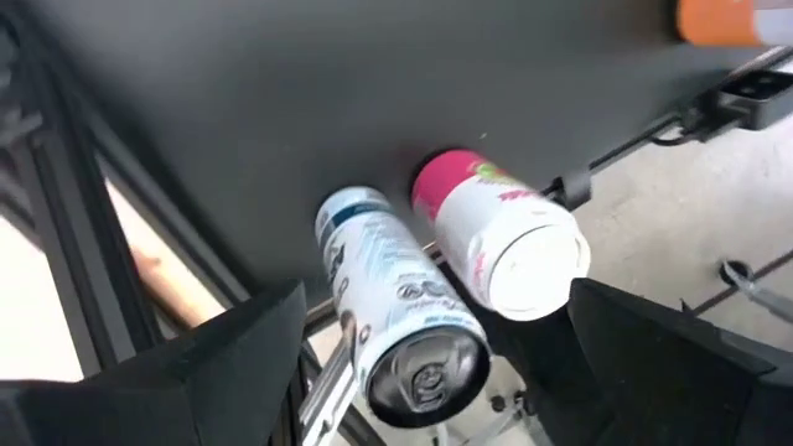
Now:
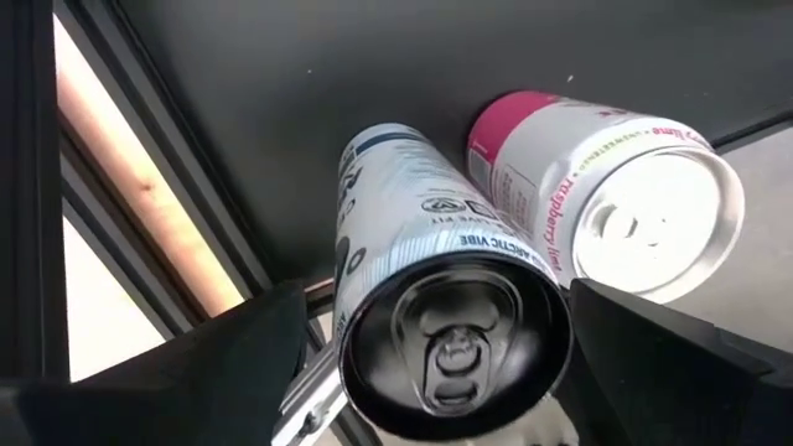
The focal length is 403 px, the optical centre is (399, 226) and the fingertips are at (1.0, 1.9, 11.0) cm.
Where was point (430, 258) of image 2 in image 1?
[410, 334]
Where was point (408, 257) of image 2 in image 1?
[397, 334]
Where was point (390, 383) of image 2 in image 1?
[393, 399]
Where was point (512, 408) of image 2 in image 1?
[462, 402]
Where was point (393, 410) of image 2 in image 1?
[396, 413]
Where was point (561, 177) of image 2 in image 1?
[480, 248]
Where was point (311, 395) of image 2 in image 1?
[323, 405]
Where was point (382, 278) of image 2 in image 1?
[384, 349]
